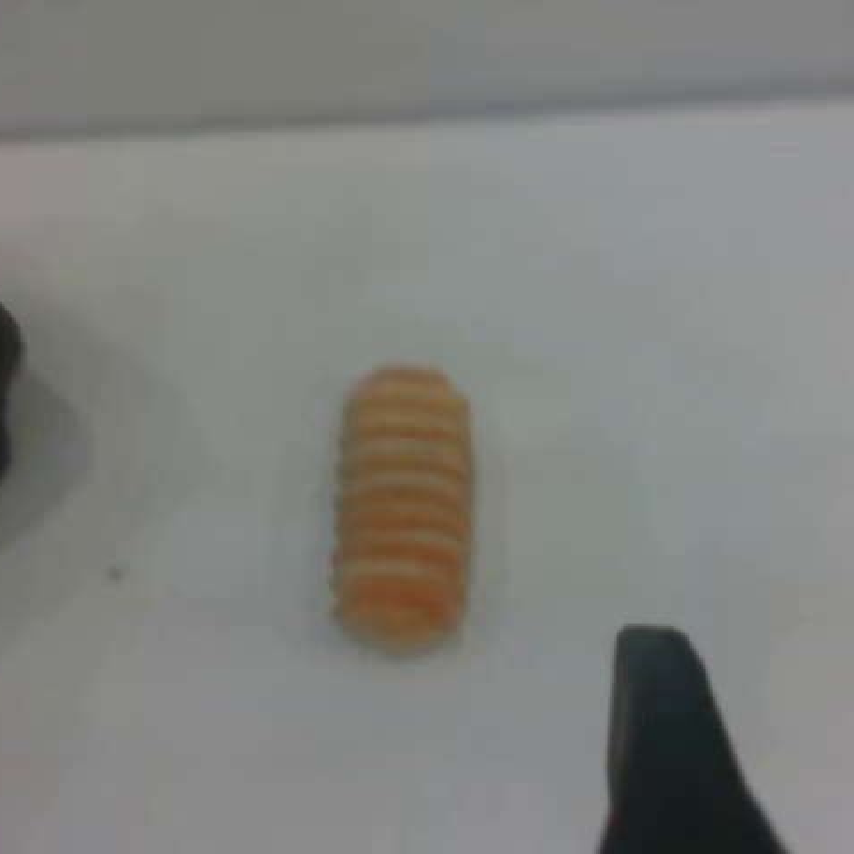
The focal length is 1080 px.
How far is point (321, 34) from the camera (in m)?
0.65
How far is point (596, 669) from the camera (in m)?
0.46
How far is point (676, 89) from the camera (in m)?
0.68
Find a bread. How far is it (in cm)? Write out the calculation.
Position in the image: (401, 527)
Opposite edges: (334, 504), (471, 512)
Apparent span = √((471 - 334)² + (512 - 504)²) = 137 px
Real span ≈ 6.2 cm
Depth = focal length · real span / apparent span = 1080 · 6.2 / 137 = 48.9 cm
